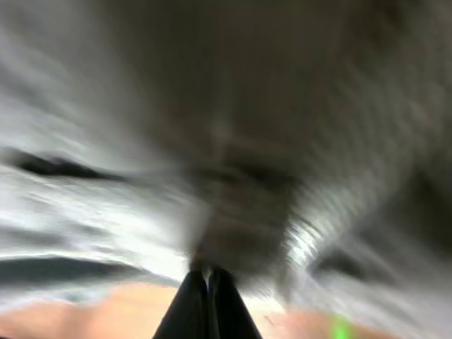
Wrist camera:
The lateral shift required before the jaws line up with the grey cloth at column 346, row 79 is 24 mm to the right.
